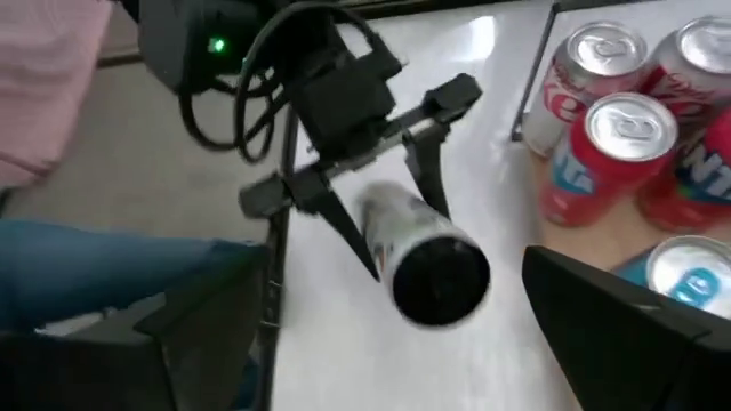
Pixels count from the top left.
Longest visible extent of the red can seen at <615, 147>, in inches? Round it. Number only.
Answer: 5
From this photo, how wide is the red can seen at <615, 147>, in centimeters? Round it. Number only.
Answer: 6
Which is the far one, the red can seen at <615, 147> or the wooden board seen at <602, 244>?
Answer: wooden board
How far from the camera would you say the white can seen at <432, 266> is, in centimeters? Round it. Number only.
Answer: 20
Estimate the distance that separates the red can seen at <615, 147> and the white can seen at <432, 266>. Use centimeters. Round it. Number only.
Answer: 15
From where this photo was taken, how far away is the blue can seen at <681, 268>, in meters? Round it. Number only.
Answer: 0.20
